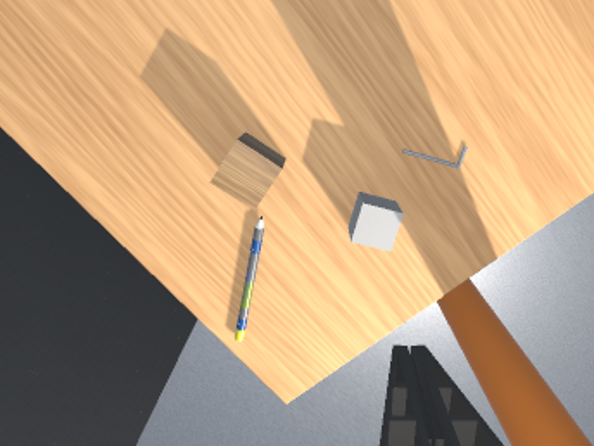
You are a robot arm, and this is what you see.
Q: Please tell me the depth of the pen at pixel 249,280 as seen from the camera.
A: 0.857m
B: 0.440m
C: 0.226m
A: B
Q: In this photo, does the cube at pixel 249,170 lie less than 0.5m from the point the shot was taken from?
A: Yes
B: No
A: A
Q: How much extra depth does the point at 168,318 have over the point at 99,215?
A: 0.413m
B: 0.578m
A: B
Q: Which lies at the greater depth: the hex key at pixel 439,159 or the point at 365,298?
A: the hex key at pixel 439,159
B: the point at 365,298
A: B
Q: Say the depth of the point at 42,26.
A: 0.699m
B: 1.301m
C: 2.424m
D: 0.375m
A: D
